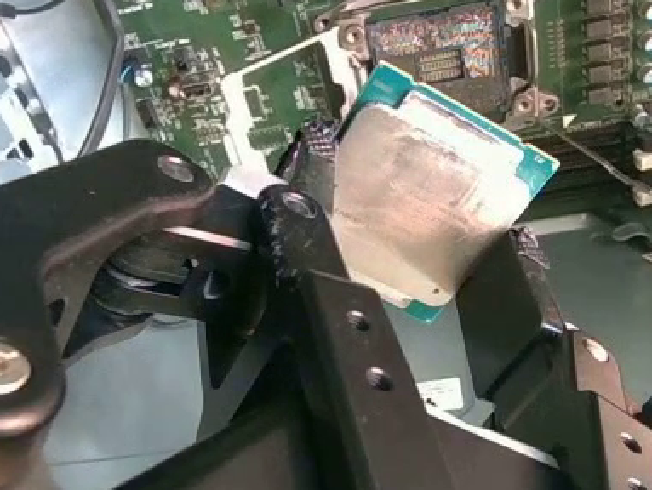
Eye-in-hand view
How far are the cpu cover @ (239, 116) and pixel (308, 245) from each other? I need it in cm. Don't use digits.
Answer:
Eighteen centimetres.
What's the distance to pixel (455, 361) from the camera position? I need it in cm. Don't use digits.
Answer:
Twenty-eight centimetres.
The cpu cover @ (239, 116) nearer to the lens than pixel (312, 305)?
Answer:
No.
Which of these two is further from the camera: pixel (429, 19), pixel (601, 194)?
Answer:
Pixel (601, 194).
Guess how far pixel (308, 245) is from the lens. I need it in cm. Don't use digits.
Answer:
Ten centimetres.
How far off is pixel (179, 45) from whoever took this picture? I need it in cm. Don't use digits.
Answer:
Thirty-one centimetres.
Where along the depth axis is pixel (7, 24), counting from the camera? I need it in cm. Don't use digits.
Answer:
Thirty-two centimetres.
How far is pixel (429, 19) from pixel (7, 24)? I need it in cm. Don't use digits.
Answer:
Nineteen centimetres.
